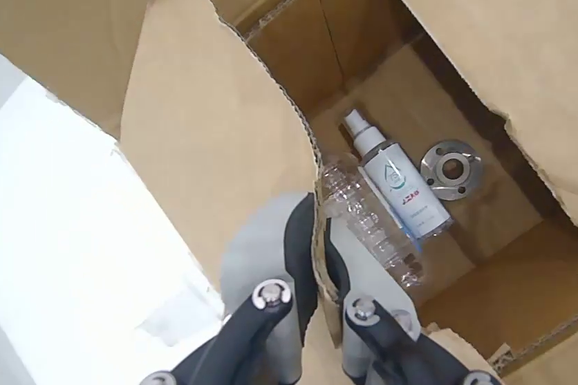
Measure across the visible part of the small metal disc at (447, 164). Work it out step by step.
True size ~ 5.3 cm
Edge pixels: (431, 146), (472, 191)
Apparent size = sqrt((472 - 431)**2 + (191 - 146)**2) = 61 px
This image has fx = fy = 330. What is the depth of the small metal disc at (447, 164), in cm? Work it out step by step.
Depth = focal length * true size / apparent size = 330 * 5.3 / 61 = 28.7 cm
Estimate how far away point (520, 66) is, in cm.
17.6
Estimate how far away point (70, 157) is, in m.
0.400
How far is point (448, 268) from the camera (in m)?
0.312
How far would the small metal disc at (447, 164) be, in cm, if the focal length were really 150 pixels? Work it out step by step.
Depth = focal length * true size / apparent size = 150 * 5.3 / 61 = 13.0 cm
